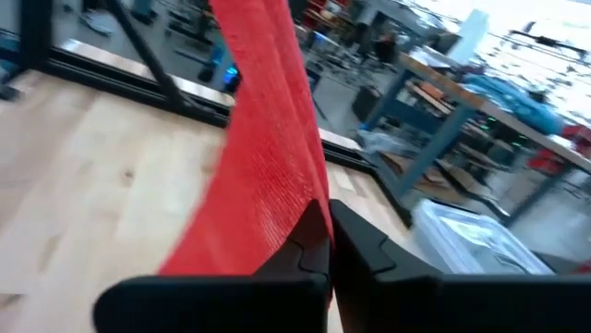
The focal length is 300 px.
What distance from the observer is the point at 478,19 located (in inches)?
137.98

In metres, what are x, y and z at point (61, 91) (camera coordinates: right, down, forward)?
(-0.368, -0.116, 0.471)

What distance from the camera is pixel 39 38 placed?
462 millimetres

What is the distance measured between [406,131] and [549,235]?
2504 millimetres

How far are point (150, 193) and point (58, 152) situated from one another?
0.397 ft

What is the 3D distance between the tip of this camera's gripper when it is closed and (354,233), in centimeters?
3.3

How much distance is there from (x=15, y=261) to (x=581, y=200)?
521.6 centimetres

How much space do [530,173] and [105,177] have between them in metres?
3.384

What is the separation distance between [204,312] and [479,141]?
2742mm

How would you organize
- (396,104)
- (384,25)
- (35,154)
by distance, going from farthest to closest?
(384,25) > (396,104) > (35,154)

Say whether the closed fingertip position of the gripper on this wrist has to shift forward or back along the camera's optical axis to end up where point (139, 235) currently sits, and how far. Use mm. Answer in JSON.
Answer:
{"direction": "forward", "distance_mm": 225}

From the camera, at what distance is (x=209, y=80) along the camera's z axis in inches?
98.70

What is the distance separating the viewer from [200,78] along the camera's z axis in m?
2.521

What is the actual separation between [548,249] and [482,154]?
5.232ft

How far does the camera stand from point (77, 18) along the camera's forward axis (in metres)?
2.286

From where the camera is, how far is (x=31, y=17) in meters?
0.442

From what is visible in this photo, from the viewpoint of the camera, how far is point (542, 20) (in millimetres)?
3372

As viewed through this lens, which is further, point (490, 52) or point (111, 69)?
point (490, 52)

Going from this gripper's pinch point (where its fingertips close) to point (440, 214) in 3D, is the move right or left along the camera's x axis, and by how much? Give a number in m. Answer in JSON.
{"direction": "right", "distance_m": 0.172}

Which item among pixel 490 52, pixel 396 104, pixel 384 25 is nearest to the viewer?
pixel 396 104

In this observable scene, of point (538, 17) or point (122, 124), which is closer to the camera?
point (122, 124)

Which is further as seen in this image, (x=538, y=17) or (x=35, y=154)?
(x=538, y=17)

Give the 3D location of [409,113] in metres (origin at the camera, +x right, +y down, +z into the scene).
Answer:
(0.798, -0.353, 2.071)

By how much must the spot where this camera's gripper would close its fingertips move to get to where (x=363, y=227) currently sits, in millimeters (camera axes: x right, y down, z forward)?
(8, -2, -28)

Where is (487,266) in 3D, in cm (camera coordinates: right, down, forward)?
(21.2, 11.2, 32.7)

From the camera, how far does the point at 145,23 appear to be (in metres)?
2.955

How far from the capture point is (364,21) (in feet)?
15.864
